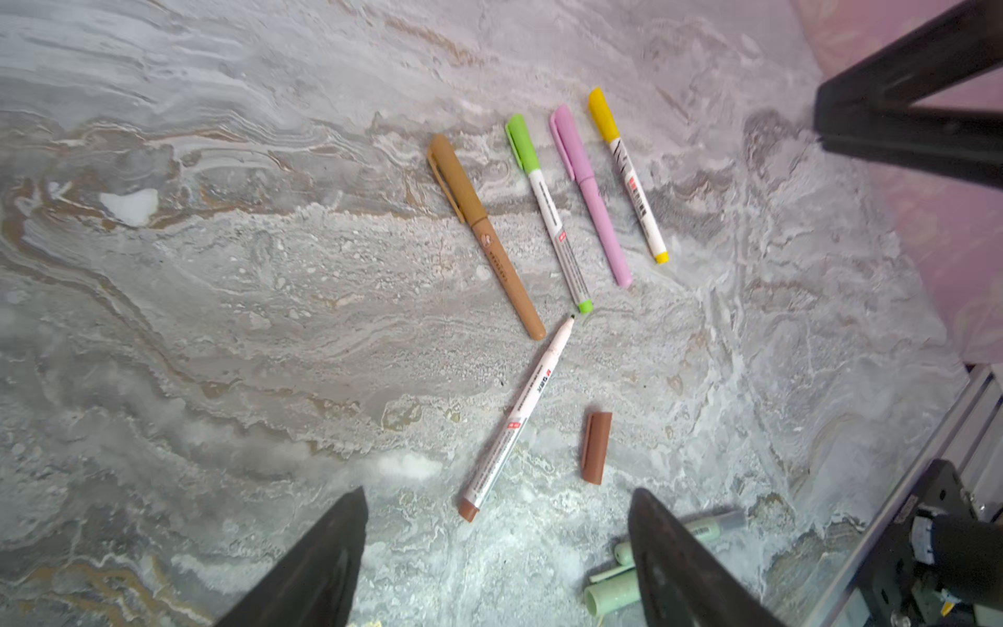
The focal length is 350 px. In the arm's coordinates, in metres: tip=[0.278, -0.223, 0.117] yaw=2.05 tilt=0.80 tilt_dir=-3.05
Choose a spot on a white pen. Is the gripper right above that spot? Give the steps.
White pen: at (489, 468)
Where the gripper would land: (422, 458)
Gap right in the image ≈ 0.035 m
Gap up in the image ≈ -0.006 m
Image right, in the arm's axes = (cos(yaw), sin(yaw)) = (cos(2.05), sin(2.05)) = (-0.461, 0.887)
Image up, in the arm's axes = (-sin(yaw), cos(yaw)) = (-0.887, -0.461)
Move = gap right × image right + gap up × image up = 0.035 × (-0.461, 0.887) + (-0.006) × (-0.887, -0.461) = (-0.011, 0.034) m
Goal = tip + move = (0.278, -0.223) + (-0.011, 0.034) = (0.267, -0.189) m
Distance to move = √((-0.011)² + 0.034²) = 0.036 m
Lined up (within 0.02 m)? 0.036 ≥ 0.02, so no
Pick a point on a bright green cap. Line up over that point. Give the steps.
Bright green cap: at (517, 131)
Where the gripper would land: (422, 458)
Gap right in the image ≈ 0.054 m
Gap up in the image ≈ 0.202 m
Image right, in the arm's axes = (cos(yaw), sin(yaw)) = (cos(2.05), sin(2.05)) = (-0.461, 0.887)
Image up, in the arm's axes = (-sin(yaw), cos(yaw)) = (-0.887, -0.461)
Move = gap right × image right + gap up × image up = 0.054 × (-0.461, 0.887) + 0.202 × (-0.887, -0.461) = (-0.204, -0.045) m
Goal = tip + move = (0.278, -0.223) + (-0.204, -0.045) = (0.074, -0.268) m
Distance to move = √((-0.204)² + (-0.045)²) = 0.209 m
Lined up before the move (within 0.02 m)? 0.209 ≥ 0.02, so no
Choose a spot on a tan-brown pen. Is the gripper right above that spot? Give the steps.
Tan-brown pen: at (444, 162)
Where the gripper would land: (422, 458)
Gap right in the image ≈ 0.003 m
Gap up in the image ≈ 0.165 m
Image right, in the arm's axes = (cos(yaw), sin(yaw)) = (cos(2.05), sin(2.05)) = (-0.461, 0.887)
Image up, in the arm's axes = (-sin(yaw), cos(yaw)) = (-0.887, -0.461)
Move = gap right × image right + gap up × image up = 0.003 × (-0.461, 0.887) + 0.165 × (-0.887, -0.461) = (-0.148, -0.073) m
Goal = tip + move = (0.278, -0.223) + (-0.148, -0.073) = (0.130, -0.296) m
Distance to move = √((-0.148)² + (-0.073)²) = 0.165 m
Lined up (within 0.02 m)? 0.165 ≥ 0.02, so no
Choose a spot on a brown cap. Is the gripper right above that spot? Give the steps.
Brown cap: at (601, 421)
Where the gripper would land: (422, 458)
Gap right in the image ≈ 0.110 m
Gap up in the image ≈ 0.017 m
Image right, in the arm's axes = (cos(yaw), sin(yaw)) = (cos(2.05), sin(2.05)) = (-0.461, 0.887)
Image up, in the arm's axes = (-sin(yaw), cos(yaw)) = (-0.887, -0.461)
Move = gap right × image right + gap up × image up = 0.110 × (-0.461, 0.887) + 0.017 × (-0.887, -0.461) = (-0.066, 0.090) m
Goal = tip + move = (0.278, -0.223) + (-0.066, 0.090) = (0.212, -0.133) m
Distance to move = √((-0.066)² + 0.090²) = 0.112 m
Lined up (within 0.02 m)? 0.112 ≥ 0.02, so no
